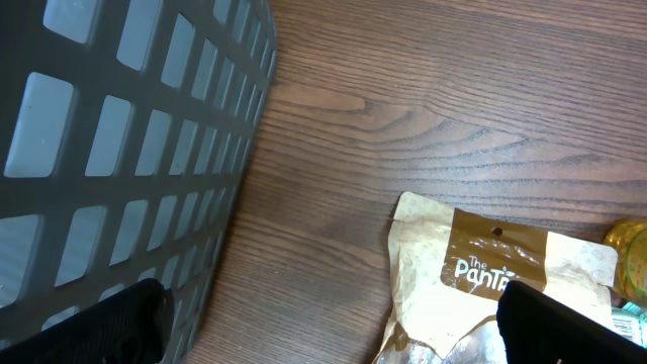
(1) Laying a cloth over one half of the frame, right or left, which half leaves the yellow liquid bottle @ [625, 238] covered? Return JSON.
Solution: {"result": "right"}
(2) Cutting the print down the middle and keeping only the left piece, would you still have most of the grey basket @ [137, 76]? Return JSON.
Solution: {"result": "yes"}
